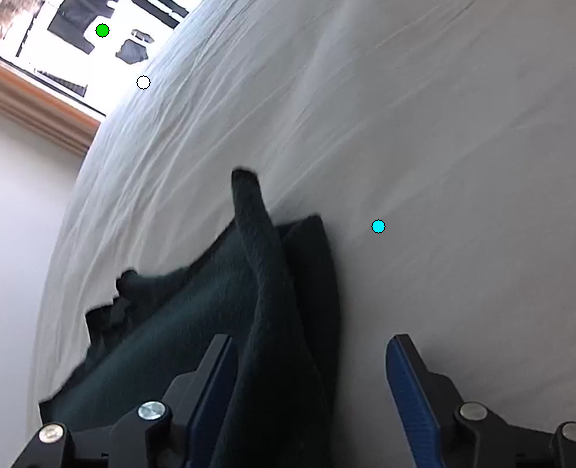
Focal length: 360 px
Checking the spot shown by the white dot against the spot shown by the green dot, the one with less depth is the spot shown by the white dot.
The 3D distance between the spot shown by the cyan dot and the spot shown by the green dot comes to 407cm.
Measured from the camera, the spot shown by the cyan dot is 16cm away.
